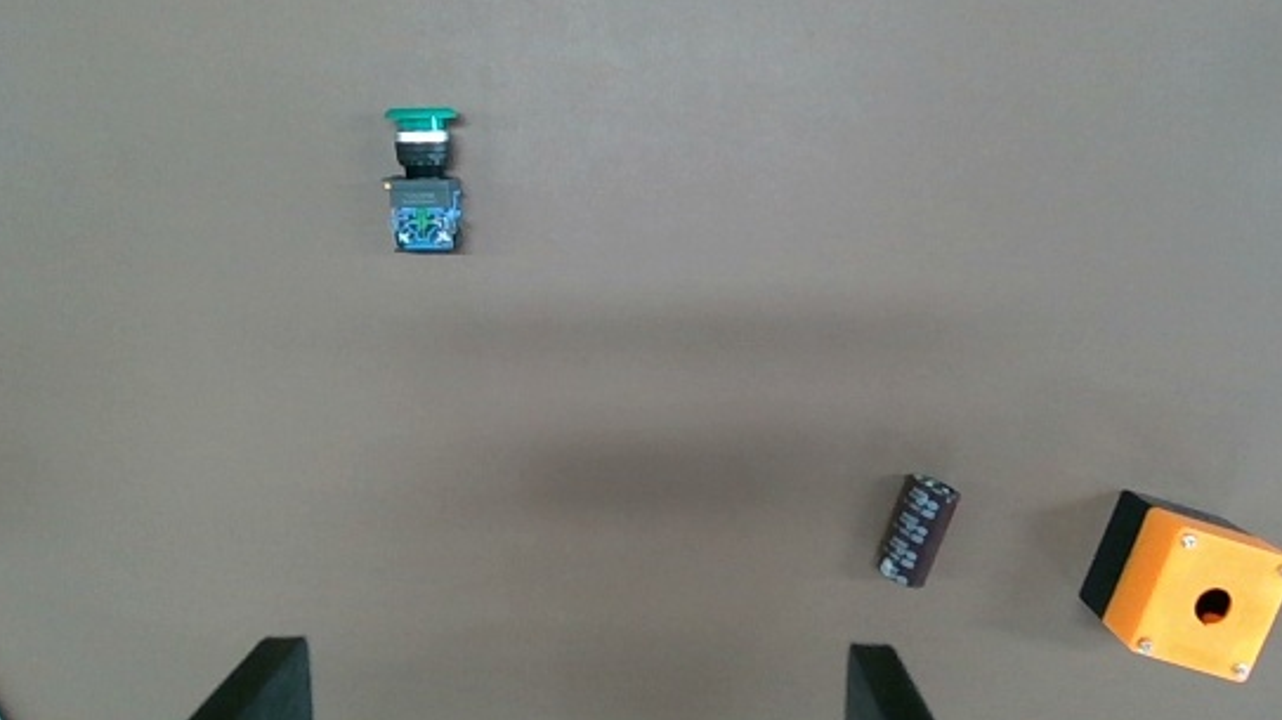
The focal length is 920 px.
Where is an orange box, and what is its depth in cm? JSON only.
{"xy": [1179, 584], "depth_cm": 51.3}
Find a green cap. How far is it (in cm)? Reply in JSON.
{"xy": [414, 119], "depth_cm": 48.9}
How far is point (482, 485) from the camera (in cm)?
56.0
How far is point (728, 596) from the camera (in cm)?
57.5
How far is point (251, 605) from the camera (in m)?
0.573
